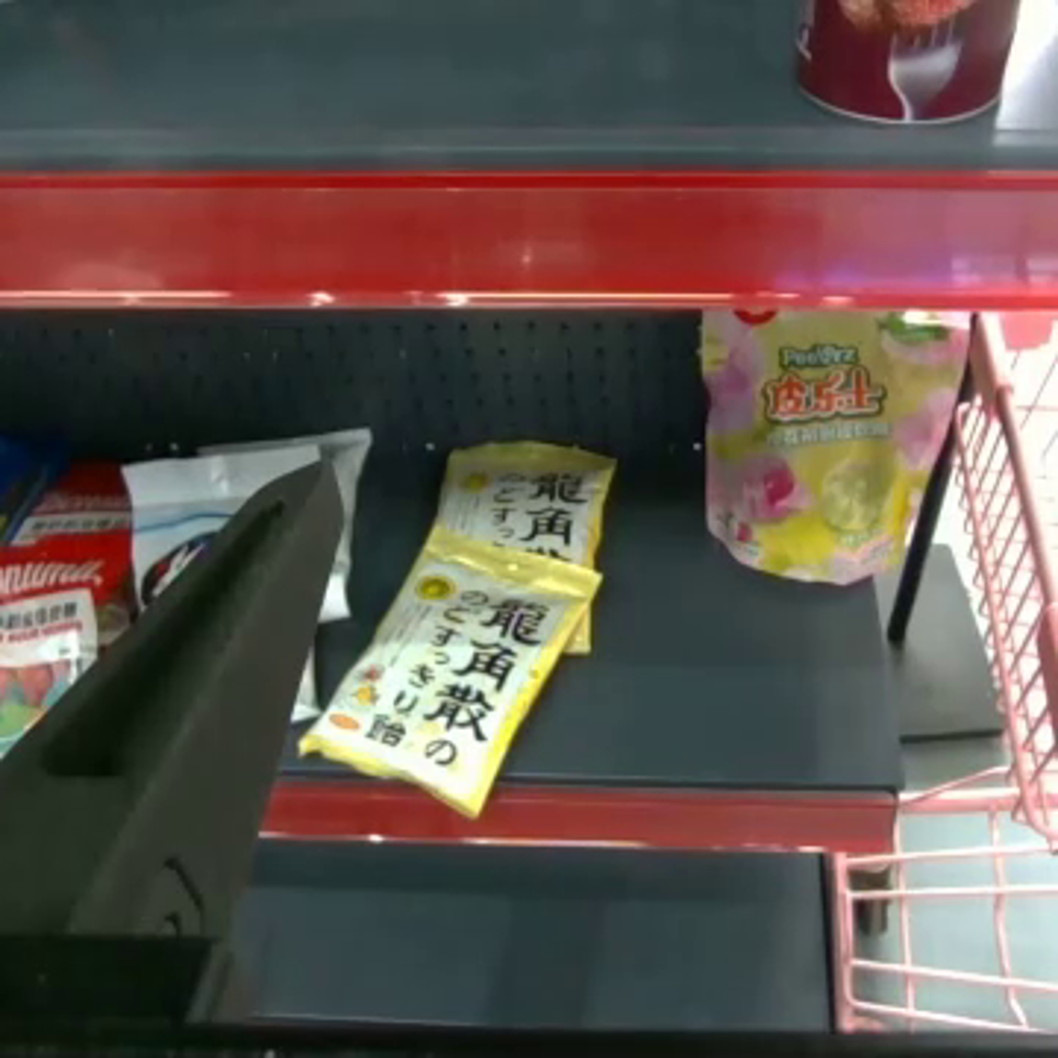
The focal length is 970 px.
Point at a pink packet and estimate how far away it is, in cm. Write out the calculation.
Pixel: (830, 427)
Opposite edges: (706, 446), (941, 446)
Size in the image = 941 − 706 = 235 px
True size ≈ 15.8 cm
Depth = focal length × true size / size in the image = 970 × 15.8 / 235 = 65.2 cm
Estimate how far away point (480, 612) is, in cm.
66.4
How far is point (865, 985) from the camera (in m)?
0.943
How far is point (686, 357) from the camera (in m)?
0.712
